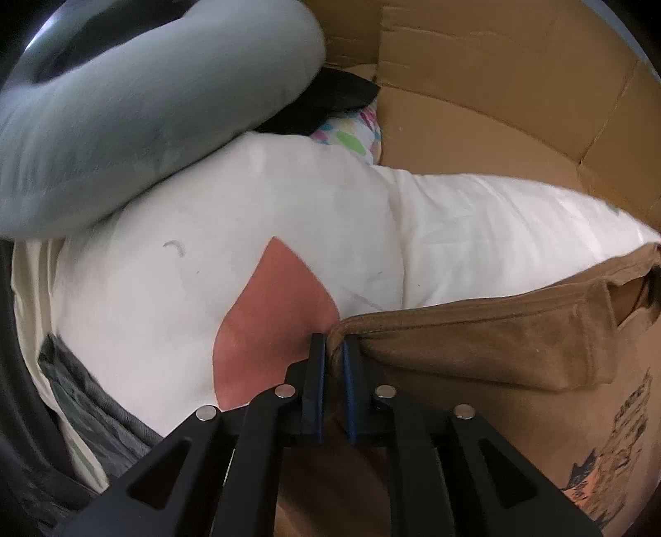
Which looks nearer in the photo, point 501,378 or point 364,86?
point 501,378

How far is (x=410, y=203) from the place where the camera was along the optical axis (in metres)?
0.142

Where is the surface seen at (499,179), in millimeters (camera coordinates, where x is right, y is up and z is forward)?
(141, 84, 166)

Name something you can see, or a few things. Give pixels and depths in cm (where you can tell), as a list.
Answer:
- brown T-shirt (475, 343): 12.6 cm
- white cushion (248, 215)
- colourful cloth (351, 136): 14.9 cm
- grey U-shaped pillow (145, 103)

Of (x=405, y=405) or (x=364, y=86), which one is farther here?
(x=364, y=86)

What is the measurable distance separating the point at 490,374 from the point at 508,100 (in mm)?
255

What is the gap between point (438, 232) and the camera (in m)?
0.140

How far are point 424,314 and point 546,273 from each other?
111 mm

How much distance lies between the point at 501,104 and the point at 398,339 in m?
0.256

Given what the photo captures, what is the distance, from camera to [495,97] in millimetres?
164

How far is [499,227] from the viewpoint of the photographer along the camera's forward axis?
149 millimetres

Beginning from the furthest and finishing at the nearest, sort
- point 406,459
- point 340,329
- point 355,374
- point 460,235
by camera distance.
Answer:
point 460,235, point 340,329, point 355,374, point 406,459

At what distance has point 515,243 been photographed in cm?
14.3

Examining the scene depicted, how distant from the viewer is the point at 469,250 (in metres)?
0.141

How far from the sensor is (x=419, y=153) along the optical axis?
18.5 cm

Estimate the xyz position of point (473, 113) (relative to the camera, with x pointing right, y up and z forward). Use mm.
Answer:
(153, 179, 197)

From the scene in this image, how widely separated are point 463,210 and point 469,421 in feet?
0.459

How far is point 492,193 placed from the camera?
15.9 cm
